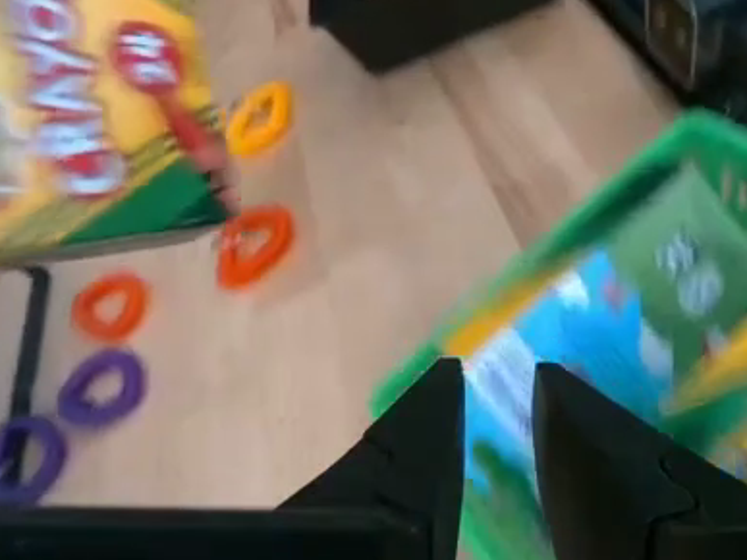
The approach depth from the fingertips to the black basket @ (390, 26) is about 29.3 centimetres.
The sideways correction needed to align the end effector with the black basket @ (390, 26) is 3.5 centimetres to the left.
